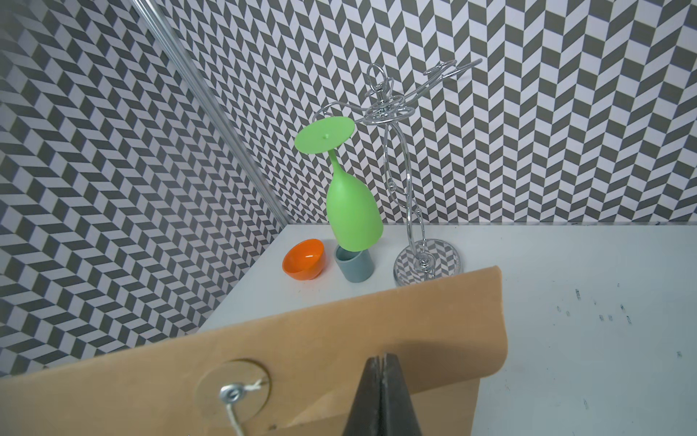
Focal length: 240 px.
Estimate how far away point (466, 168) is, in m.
0.511
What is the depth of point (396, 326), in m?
0.096
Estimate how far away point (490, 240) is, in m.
0.533
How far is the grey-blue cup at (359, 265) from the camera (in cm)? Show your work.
Physical span ≈ 9.0 cm
Edge pixels: (336, 262), (374, 268)
Span in the image = √((374 - 336)² + (268 - 262)²) = 38 px
Depth = focal length · physical span / span in the image = 240 · 9.0 / 38 = 56.8 cm
